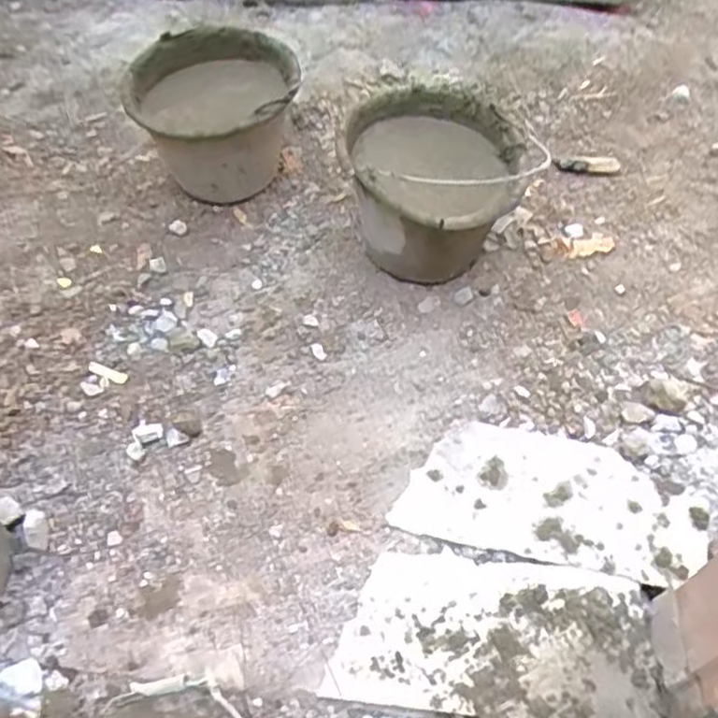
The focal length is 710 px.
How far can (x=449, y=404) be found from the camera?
3.588 ft

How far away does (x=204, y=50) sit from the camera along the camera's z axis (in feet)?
4.046

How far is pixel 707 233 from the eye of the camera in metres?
1.289

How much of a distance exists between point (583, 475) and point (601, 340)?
27.9 cm

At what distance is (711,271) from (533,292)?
316mm

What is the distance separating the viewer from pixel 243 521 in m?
0.980

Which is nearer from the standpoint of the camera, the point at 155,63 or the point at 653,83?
the point at 155,63

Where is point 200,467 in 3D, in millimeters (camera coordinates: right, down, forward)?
(-228, 157, 1023)

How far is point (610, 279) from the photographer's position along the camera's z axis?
123.5 centimetres

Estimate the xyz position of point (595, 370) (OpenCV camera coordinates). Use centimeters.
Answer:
(37.2, 1.8, 112.1)

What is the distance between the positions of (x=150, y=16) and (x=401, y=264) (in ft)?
2.661

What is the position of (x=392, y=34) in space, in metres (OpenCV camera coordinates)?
(0.075, -0.730, 1.600)

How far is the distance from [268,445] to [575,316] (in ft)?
1.820

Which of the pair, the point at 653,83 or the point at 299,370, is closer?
the point at 299,370

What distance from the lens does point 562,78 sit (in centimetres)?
151.8

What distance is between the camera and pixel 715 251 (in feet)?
4.159

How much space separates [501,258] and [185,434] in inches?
24.43

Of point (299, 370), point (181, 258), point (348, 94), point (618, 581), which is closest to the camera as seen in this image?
point (618, 581)

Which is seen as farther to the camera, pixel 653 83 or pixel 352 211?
pixel 653 83

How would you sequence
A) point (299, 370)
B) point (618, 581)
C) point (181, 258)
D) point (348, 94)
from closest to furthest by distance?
point (618, 581)
point (299, 370)
point (181, 258)
point (348, 94)

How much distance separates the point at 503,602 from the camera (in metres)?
0.886

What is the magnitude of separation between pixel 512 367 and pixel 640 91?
787mm

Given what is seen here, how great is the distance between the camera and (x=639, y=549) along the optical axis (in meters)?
0.900
